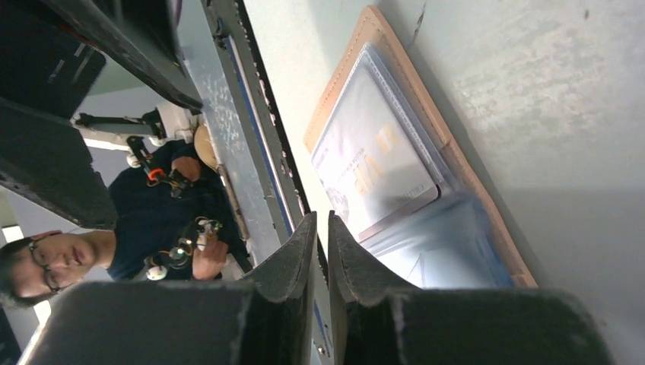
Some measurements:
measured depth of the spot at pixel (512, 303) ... 3.2 cm
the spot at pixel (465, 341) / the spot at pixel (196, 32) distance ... 52.1 cm
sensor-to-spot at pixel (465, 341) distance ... 3.0 cm
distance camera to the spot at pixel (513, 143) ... 8.7 cm
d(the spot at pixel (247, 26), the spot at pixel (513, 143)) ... 23.6 cm
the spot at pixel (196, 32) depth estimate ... 45.8 cm
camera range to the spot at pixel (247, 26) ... 26.0 cm
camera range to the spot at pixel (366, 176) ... 14.5 cm
